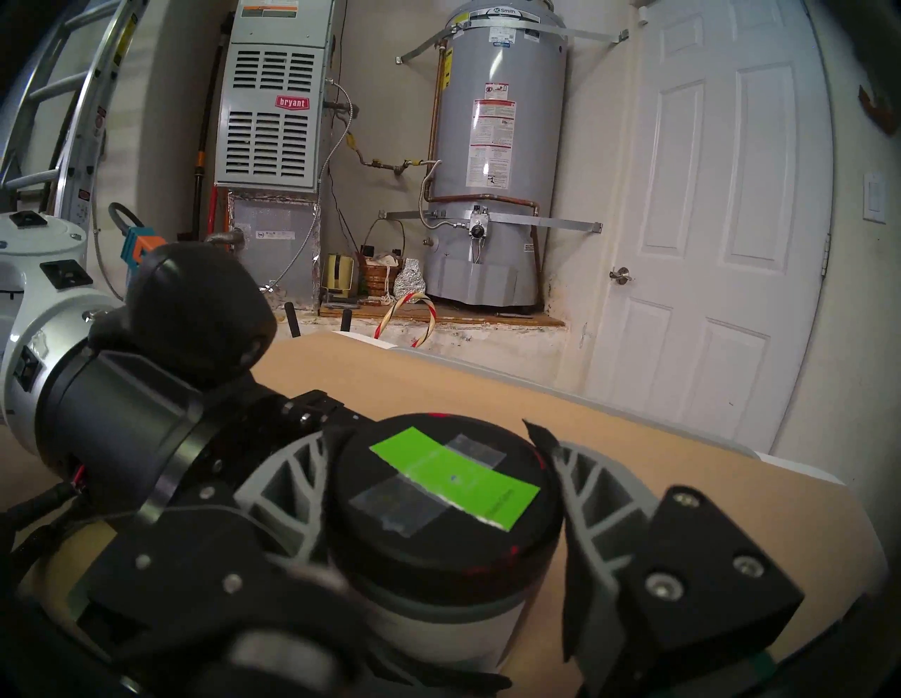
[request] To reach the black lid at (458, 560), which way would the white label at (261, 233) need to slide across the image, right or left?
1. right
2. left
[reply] 1
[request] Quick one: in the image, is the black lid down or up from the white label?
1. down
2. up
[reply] 1
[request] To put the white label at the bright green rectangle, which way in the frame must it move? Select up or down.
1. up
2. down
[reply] 2
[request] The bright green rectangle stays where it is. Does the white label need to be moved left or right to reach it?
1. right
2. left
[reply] 1
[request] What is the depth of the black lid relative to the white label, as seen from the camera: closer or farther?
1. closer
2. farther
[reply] 1
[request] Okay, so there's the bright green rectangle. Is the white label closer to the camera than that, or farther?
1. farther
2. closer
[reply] 1
